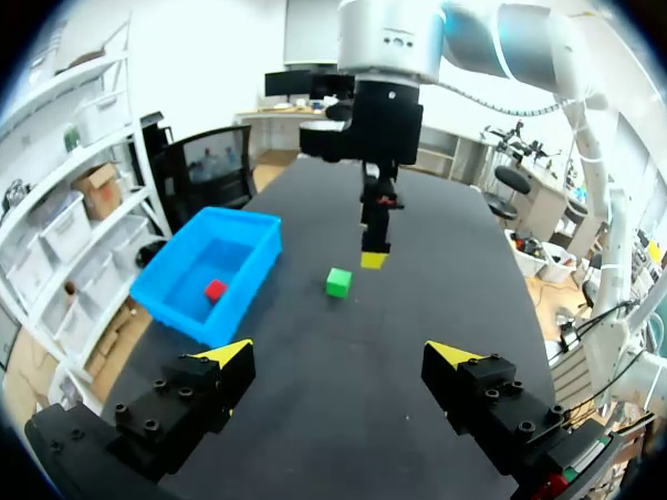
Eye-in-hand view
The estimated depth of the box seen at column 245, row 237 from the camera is 41.6 centimetres.
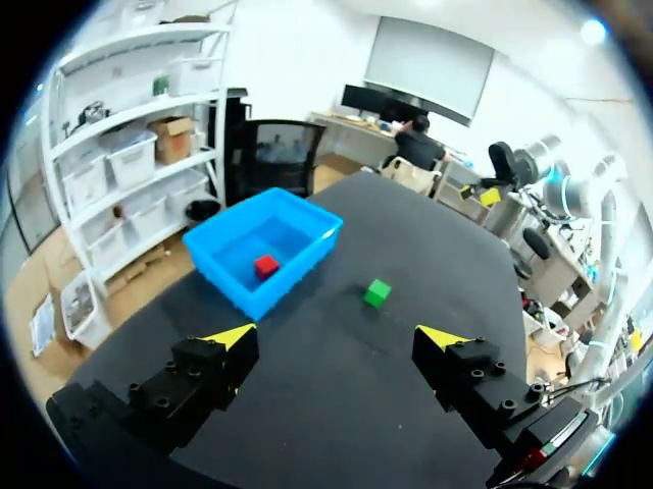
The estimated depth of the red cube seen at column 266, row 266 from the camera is 32.1 centimetres.
